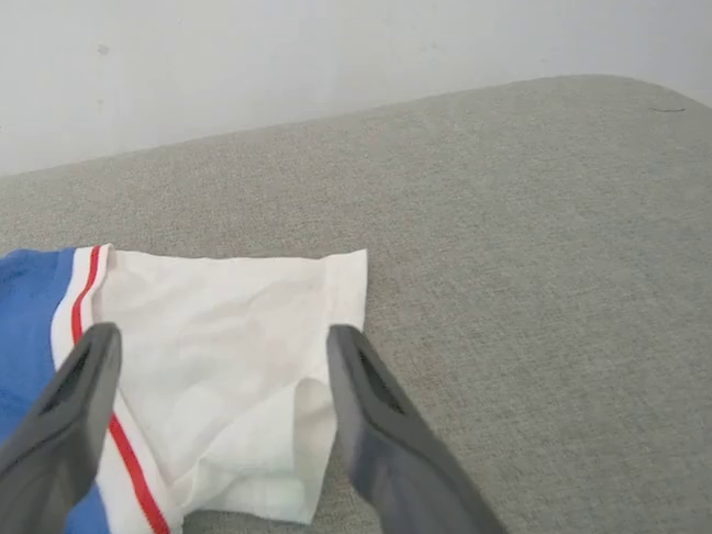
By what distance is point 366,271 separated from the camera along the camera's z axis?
0.255 meters

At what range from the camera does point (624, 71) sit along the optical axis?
0.634m

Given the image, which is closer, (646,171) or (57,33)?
(646,171)

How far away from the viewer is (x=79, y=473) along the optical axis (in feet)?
0.245

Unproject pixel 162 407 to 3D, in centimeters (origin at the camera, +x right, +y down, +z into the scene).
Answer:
(-6.8, 5.0, 18.3)

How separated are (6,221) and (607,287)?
1.040ft

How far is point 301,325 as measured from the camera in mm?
221

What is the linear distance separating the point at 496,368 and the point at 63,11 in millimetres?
445

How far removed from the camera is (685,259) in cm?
27.3

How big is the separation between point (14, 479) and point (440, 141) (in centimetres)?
33.6

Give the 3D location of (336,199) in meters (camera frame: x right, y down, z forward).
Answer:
(-0.012, -0.037, 0.305)

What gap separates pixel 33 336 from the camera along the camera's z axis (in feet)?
0.663

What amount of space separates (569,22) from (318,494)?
0.554 meters

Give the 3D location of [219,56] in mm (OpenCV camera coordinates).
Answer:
(-126, -196, 491)

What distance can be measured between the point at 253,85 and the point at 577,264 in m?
0.362

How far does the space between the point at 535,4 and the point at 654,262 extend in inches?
14.86

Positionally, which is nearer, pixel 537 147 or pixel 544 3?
pixel 537 147

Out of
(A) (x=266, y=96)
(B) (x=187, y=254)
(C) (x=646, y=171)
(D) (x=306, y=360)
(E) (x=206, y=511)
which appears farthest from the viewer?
(A) (x=266, y=96)

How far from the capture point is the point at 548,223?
291 mm

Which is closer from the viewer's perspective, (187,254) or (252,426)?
(252,426)

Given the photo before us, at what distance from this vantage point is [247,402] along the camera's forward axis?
186 mm

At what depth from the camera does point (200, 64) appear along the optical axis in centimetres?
48.9

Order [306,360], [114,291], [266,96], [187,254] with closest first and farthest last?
[306,360]
[114,291]
[187,254]
[266,96]
